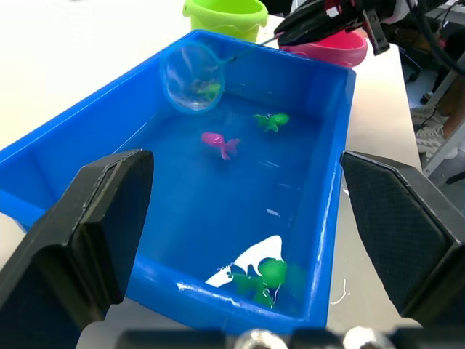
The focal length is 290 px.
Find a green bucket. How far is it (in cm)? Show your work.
Position in the image: (224, 14)
Opposite edges: (190, 21), (267, 21)
Size in pixels = 267 - 190 = 77 px
Physical size ≈ 9.4 cm
Distance = focal length · physical size / size in pixels = 290 · 9.4 / 77 = 35.4 cm
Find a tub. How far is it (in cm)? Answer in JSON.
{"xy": [330, 182], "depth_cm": 17.3}
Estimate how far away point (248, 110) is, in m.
0.328
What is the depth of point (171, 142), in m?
0.279
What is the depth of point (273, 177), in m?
0.257
